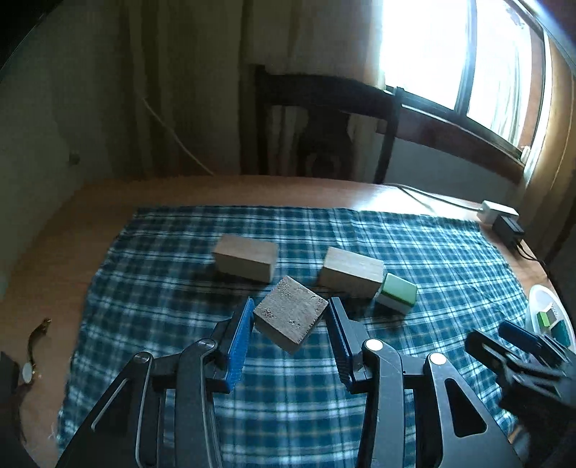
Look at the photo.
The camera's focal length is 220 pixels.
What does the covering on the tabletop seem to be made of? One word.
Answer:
Fabric
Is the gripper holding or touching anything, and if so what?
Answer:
Yes, it's holding a small greyish-brown block between its fingertips.
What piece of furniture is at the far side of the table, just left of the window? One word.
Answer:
Chair
How far is it from the surface at <337, 59> over to the plaid cloth at <432, 252>? Roughly is fine. Tell me briefly.
Answer:
Around 0.51 m.
